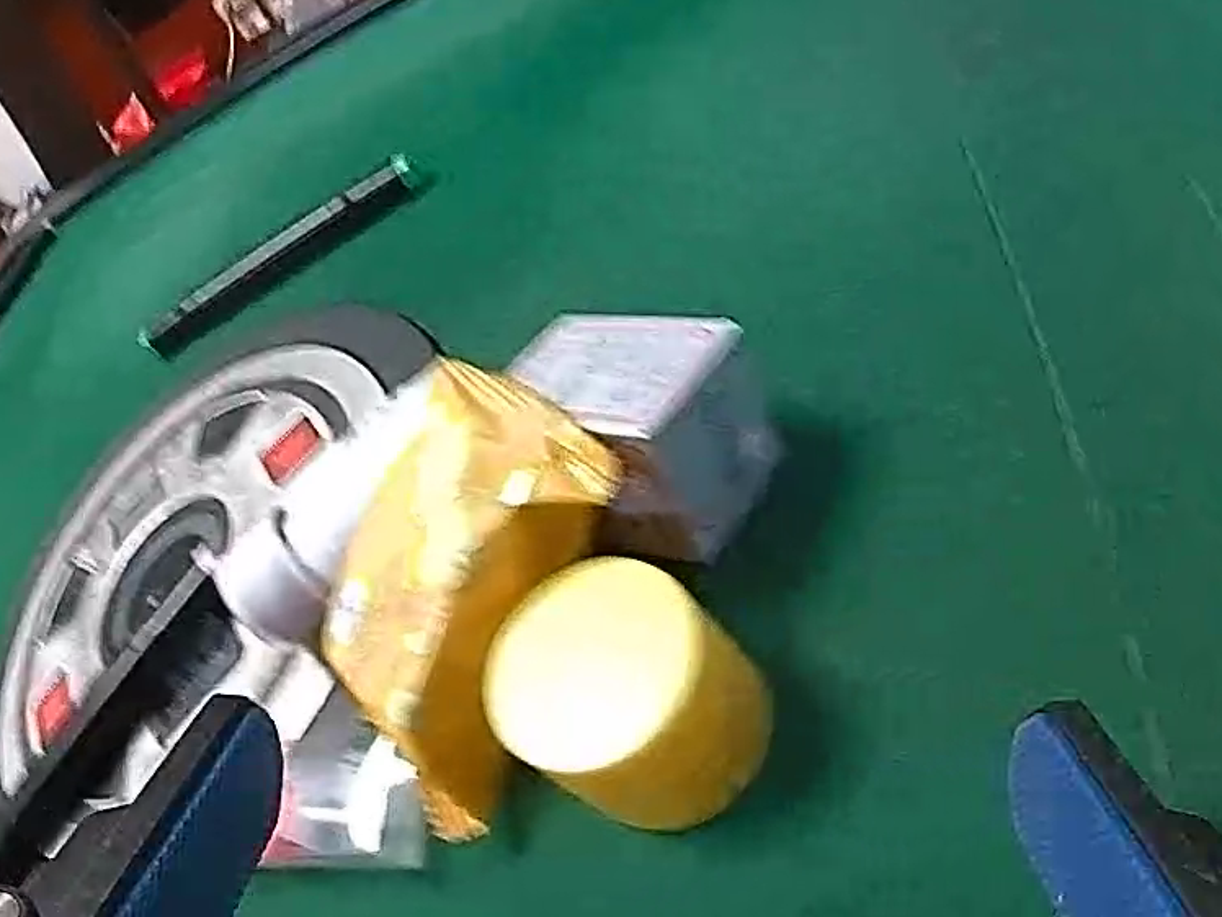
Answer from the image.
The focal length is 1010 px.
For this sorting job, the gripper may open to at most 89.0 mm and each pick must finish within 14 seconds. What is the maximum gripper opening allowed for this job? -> The maximum gripper opening allowed is 89.0 mm.
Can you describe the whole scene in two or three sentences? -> A yellow cylinder, a shiny yellow packet, a pale box and a grey wheel-like object are bunched together on a green surface. A thin dark stick lies apart from them, and two blue and black gripper fingers reach in from the bottom. Red and dark items can be seen beyond the edge of the surface at the top left.
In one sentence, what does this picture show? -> It shows a cluster of assorted objects on a green surface, seen from between the tips of a gripper.
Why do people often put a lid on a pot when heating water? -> A lid traps heat, so the water boils sooner.
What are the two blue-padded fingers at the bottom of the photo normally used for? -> They are used to grasp and hold objects.
Is the breadth of the yellow jar at (624, 688) smaller than 3 cm? -> no
Find the distance between the white carton at (659, 394) and the camera. Round it. -> 18 cm
